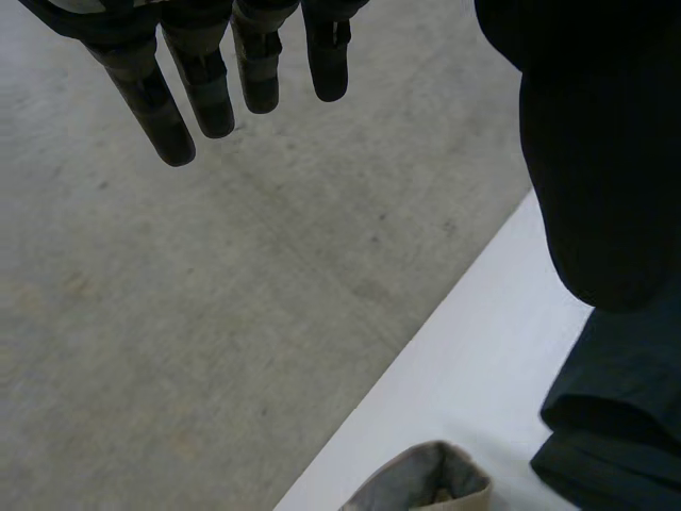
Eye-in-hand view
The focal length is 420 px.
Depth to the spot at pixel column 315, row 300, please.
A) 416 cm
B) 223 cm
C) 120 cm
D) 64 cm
D)
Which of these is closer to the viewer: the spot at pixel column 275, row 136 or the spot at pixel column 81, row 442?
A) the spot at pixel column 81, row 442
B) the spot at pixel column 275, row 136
A)
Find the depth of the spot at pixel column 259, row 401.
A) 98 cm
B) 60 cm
B)
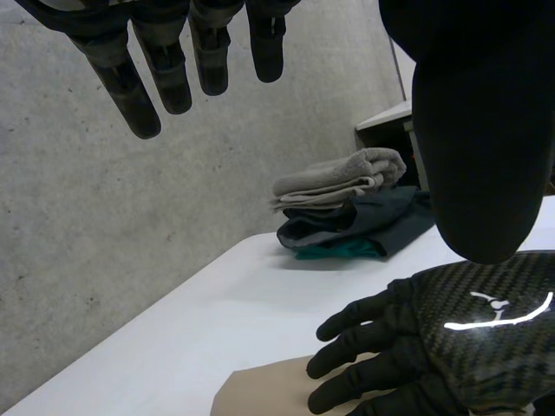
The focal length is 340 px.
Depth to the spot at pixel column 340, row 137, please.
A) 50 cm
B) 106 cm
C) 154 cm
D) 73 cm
C)
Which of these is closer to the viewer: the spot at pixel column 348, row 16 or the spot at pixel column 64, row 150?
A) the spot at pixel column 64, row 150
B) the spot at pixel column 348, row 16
A)
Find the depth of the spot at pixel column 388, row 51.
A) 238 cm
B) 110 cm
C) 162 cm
A)
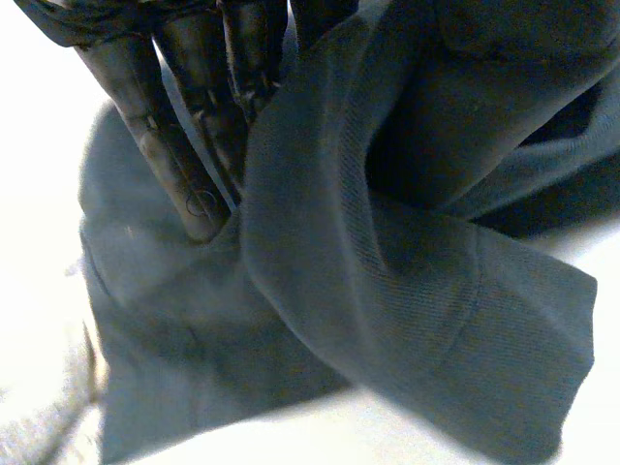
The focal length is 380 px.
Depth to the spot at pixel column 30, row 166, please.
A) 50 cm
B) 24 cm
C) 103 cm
A)
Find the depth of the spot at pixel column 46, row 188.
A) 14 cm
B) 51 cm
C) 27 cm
B)
